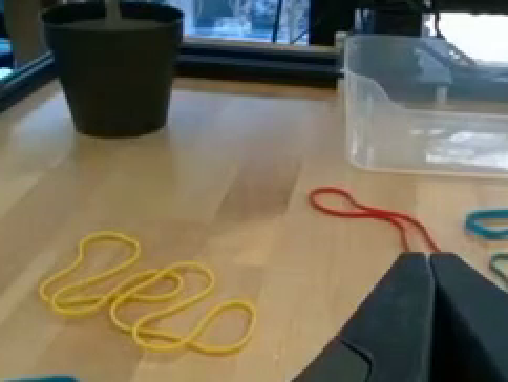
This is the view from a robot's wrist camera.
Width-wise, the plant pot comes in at 9.3 centimeters.
